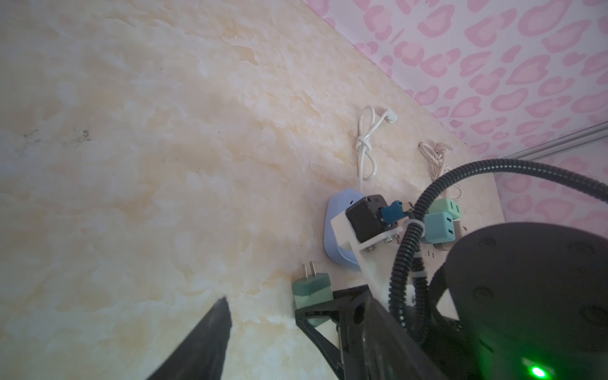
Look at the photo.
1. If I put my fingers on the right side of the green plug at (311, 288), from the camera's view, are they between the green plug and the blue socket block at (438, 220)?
yes
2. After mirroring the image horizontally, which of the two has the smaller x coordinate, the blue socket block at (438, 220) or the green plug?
the blue socket block
